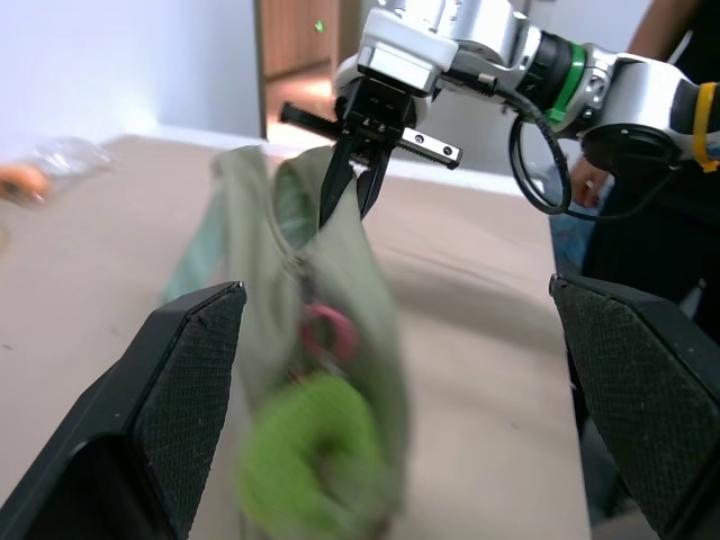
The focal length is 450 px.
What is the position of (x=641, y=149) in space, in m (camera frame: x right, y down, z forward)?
(0.203, -0.087, 0.321)

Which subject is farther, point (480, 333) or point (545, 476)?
point (480, 333)

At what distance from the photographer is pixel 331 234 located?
22.6 centimetres

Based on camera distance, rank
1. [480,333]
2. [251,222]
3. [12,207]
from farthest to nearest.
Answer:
[12,207] > [480,333] > [251,222]

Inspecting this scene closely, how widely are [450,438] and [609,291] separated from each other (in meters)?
0.25

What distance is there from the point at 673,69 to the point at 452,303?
0.833 ft

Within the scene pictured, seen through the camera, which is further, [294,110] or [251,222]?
[294,110]

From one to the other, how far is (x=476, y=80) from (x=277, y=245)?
0.596 ft

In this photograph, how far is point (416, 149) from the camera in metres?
0.28

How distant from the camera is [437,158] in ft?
0.94

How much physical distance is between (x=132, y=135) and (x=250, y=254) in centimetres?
77.3

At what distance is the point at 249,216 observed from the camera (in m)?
0.23

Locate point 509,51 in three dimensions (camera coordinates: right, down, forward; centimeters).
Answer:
(10.0, -14.8, 30.2)

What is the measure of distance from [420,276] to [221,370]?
0.41 meters

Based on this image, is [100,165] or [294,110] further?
[100,165]

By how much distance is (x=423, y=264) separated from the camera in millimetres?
499

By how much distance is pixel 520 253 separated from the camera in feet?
1.76

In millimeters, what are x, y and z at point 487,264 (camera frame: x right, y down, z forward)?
(143, -4, 508)

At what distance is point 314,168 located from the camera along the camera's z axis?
26.5cm

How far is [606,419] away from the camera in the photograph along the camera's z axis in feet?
0.26

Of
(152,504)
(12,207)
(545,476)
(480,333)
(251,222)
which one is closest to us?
(152,504)

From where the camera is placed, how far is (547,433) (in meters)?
0.31
